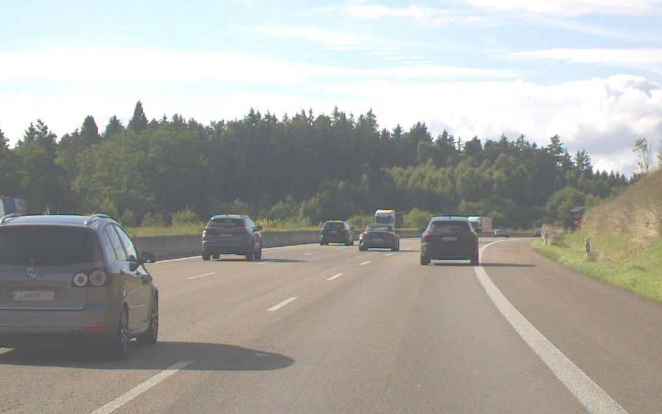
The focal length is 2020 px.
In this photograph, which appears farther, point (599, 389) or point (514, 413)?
point (599, 389)

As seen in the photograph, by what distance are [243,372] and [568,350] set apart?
4.89m

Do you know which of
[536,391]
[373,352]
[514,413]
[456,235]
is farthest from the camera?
[456,235]

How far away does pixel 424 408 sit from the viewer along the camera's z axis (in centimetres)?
1606

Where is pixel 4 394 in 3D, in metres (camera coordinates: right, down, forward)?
(-2.80, 1.59, 17.41)

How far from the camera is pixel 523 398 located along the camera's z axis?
1708 cm

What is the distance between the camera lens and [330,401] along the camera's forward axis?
661 inches

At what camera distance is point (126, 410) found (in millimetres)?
16030

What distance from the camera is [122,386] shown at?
1817 cm

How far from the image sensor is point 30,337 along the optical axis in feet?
63.8

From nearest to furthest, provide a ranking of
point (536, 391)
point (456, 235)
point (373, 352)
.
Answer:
point (536, 391)
point (373, 352)
point (456, 235)

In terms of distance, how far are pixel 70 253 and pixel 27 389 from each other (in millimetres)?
2200

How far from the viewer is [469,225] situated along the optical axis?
216 feet

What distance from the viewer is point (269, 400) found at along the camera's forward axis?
55.4ft

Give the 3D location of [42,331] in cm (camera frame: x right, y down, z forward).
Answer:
(-276, 118, 1940)

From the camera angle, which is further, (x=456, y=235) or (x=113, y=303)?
(x=456, y=235)

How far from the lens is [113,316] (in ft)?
64.1

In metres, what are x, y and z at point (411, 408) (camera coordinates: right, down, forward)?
(0.64, 1.61, 16.15)

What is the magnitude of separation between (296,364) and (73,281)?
266 centimetres

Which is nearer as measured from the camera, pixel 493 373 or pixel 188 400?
pixel 188 400

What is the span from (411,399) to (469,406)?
0.76 metres

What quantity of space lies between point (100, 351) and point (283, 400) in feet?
10.8

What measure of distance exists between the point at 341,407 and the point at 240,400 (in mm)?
995
